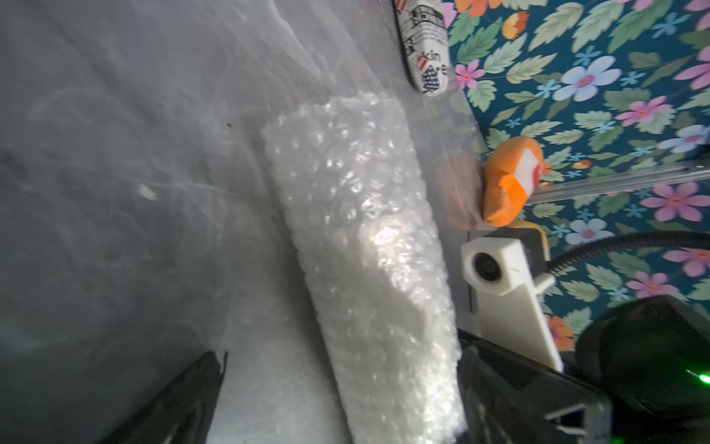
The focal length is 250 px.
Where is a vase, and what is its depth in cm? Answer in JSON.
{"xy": [388, 249], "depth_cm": 10.3}
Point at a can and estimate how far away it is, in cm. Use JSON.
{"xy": [422, 46], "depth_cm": 25.5}
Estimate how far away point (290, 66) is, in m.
0.15
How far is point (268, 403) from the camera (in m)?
0.11
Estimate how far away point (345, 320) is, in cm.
11.3
